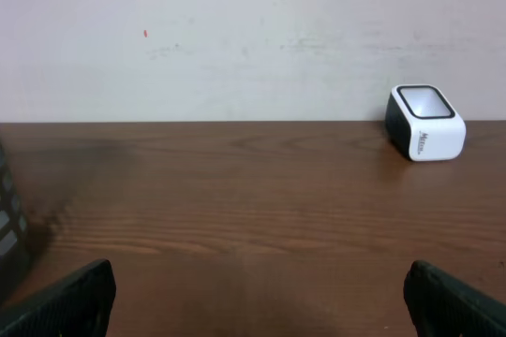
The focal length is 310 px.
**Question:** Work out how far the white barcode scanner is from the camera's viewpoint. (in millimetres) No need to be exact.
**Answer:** roughly 450 mm

